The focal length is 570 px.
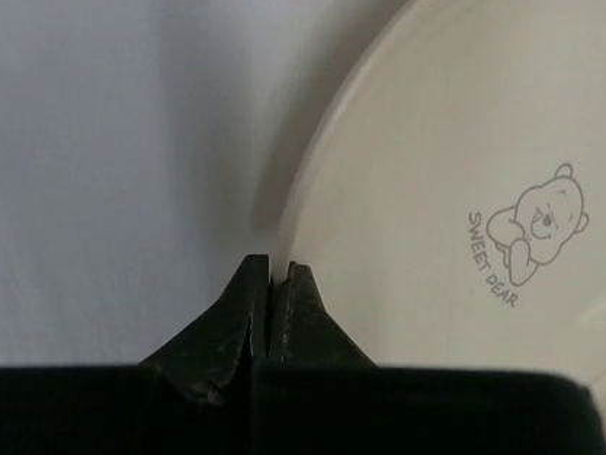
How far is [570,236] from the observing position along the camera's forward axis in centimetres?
19.6

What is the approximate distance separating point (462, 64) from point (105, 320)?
0.119 meters

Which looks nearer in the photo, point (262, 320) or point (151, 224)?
point (262, 320)

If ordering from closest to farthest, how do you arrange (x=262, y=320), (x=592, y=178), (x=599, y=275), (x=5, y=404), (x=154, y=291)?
(x=5, y=404), (x=262, y=320), (x=154, y=291), (x=592, y=178), (x=599, y=275)

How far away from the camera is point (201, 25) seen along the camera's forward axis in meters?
0.131

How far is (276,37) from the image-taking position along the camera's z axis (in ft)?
0.452

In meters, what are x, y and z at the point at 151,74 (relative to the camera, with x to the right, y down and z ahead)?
(-0.035, -0.036, 0.132)

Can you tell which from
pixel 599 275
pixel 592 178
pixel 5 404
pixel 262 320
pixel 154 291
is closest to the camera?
pixel 5 404

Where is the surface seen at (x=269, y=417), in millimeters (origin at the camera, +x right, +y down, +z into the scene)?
(-2, 11, 33)

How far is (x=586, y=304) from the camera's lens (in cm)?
21.3

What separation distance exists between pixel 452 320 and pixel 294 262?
74mm

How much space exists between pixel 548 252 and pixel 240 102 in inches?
4.72

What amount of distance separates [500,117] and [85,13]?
0.378 feet

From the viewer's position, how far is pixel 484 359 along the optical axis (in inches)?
7.94

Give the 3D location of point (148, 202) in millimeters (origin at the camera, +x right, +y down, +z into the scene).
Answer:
(-39, -6, 144)

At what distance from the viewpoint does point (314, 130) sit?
0.151 metres

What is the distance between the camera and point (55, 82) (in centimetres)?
12.5

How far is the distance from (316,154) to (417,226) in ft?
0.138

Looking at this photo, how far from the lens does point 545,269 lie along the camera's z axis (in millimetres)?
198

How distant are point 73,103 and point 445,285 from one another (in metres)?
0.121

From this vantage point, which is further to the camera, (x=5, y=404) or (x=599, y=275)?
(x=599, y=275)

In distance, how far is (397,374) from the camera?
34mm

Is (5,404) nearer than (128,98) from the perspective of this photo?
Yes
